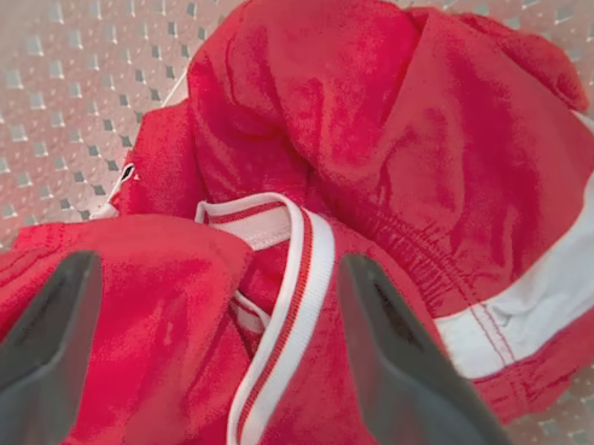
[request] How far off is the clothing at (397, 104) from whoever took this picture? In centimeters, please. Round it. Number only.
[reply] 21
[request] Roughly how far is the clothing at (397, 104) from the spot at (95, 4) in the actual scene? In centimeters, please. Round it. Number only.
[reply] 10
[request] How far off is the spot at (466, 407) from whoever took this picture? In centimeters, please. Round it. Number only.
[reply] 8
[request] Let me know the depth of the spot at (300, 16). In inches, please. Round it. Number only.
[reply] 9
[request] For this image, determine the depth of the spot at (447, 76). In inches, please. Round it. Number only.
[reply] 8
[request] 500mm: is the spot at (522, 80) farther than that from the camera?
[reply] No
